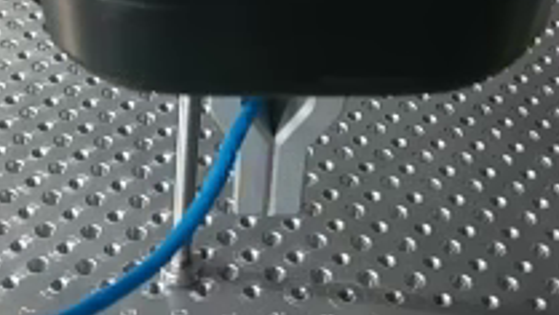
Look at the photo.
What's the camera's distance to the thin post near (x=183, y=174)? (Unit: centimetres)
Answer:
Depth: 30.1 cm.
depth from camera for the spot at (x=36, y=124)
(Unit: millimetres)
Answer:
Its depth is about 398 mm.
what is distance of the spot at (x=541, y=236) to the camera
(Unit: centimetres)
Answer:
Approximately 38.4 cm.
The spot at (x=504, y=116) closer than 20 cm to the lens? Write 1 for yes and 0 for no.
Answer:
0
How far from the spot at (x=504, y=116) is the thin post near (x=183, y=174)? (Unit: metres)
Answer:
0.216 m
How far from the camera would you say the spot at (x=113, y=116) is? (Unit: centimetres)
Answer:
Roughly 41.1 cm from the viewpoint.
